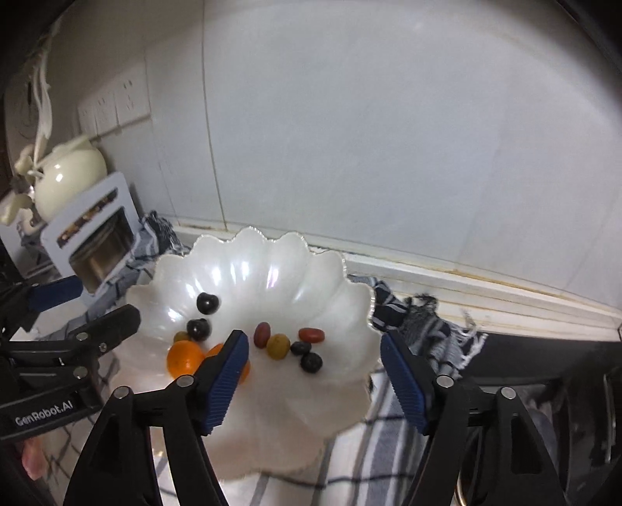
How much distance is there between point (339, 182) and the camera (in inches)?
10.13

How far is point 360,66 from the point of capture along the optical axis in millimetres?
164

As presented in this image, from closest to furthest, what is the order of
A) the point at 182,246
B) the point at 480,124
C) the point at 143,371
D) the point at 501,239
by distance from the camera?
the point at 480,124, the point at 143,371, the point at 501,239, the point at 182,246

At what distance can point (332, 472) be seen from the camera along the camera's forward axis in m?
0.157

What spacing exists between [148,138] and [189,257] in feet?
0.677

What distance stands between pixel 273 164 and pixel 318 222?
3.66 inches

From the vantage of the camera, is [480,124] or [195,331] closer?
[480,124]

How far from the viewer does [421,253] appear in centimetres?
29.0

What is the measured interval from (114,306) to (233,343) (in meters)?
0.326

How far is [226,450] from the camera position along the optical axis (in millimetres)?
163

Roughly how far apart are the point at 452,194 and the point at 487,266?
5.02 inches

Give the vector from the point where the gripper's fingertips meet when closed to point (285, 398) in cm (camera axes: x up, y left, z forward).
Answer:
(-9.3, 3.0, 8.1)

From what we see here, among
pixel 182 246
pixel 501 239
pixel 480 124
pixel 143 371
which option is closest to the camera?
pixel 480 124

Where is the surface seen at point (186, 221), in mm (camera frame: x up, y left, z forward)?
(77, 218, 359)

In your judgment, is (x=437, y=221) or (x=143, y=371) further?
(x=437, y=221)

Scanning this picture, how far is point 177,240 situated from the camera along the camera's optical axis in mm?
360

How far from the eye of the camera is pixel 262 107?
213 millimetres

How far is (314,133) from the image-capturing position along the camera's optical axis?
224mm

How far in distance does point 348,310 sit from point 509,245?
0.235 meters

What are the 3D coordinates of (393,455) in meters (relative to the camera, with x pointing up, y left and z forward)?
(-0.174, -0.073, 0.162)

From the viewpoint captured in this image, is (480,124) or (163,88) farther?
(163,88)

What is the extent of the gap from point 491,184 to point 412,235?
0.119 meters

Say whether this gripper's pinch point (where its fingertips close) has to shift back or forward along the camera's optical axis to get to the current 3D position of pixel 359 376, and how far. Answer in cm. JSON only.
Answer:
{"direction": "forward", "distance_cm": 6.2}

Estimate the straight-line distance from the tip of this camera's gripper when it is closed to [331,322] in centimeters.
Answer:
13.7

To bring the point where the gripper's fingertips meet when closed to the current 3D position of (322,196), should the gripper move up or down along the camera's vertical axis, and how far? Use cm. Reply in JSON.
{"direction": "up", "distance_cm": 12.0}

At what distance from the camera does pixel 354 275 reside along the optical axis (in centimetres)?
31.9

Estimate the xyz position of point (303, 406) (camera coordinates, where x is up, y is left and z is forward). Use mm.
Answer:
(-134, 10, 203)
